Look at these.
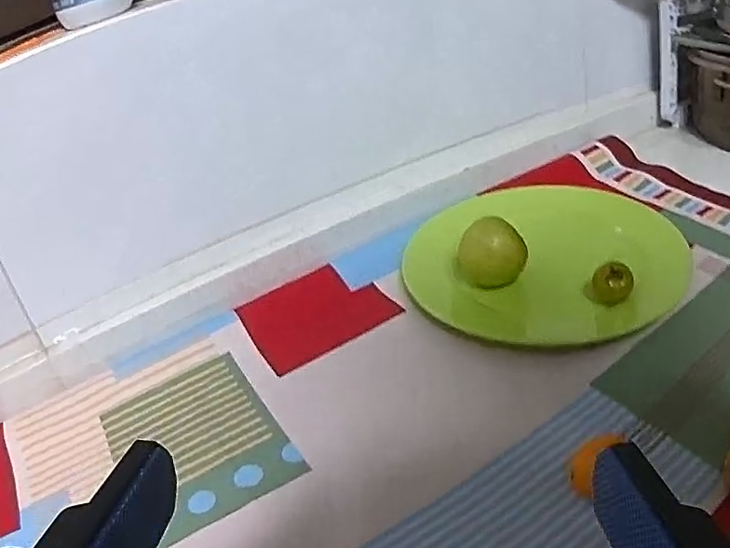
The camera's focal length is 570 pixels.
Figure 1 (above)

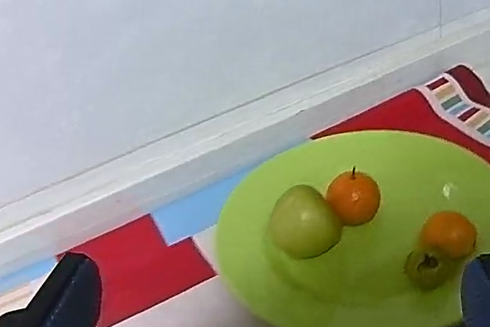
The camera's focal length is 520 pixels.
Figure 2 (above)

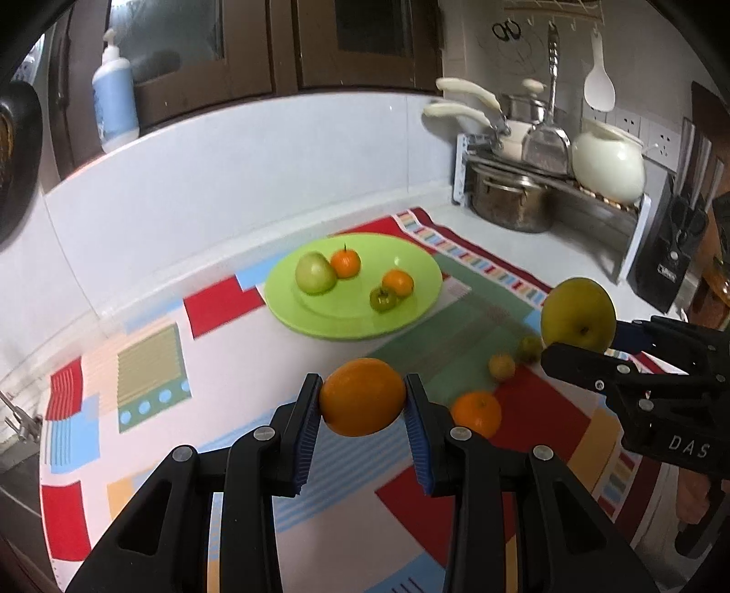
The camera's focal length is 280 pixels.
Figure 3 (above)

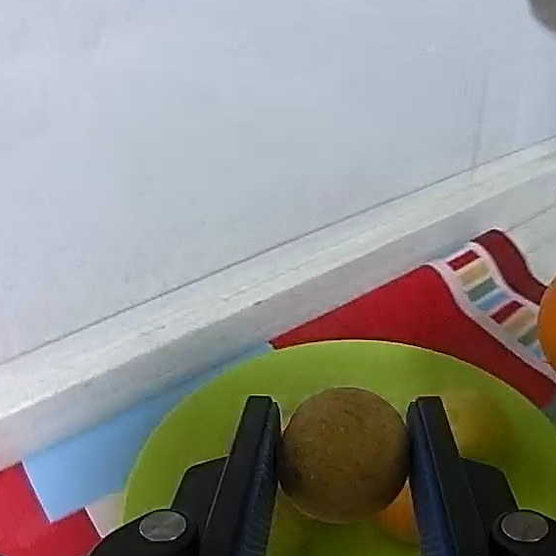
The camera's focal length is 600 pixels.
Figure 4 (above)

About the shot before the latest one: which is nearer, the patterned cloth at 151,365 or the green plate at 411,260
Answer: the patterned cloth
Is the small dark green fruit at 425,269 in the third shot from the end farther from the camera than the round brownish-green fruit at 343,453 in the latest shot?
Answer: yes
